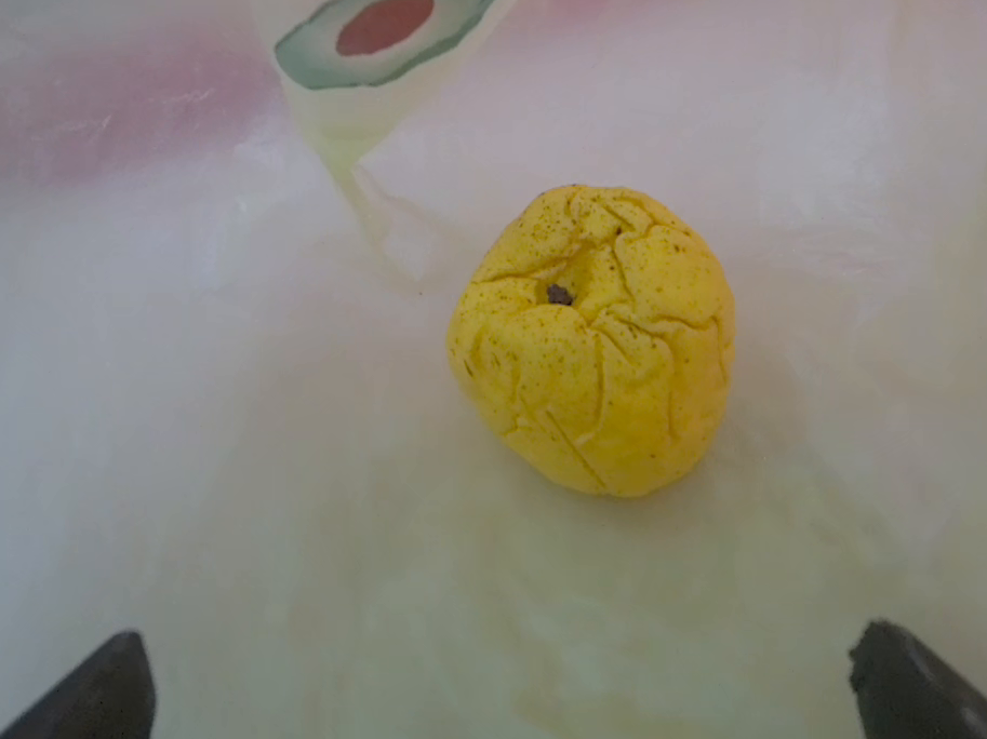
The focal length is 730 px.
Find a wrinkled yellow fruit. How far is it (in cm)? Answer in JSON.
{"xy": [590, 326], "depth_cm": 16.8}
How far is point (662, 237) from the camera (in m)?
0.180
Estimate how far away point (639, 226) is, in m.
0.182
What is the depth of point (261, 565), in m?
0.188
